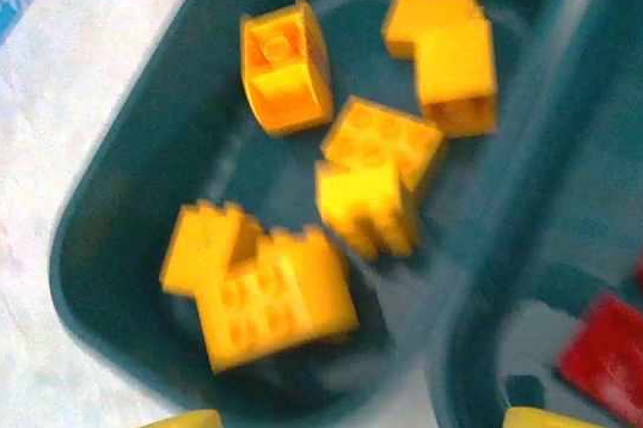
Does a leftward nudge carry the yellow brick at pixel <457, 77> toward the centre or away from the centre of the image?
toward the centre
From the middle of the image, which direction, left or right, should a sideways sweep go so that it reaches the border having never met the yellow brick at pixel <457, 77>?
left
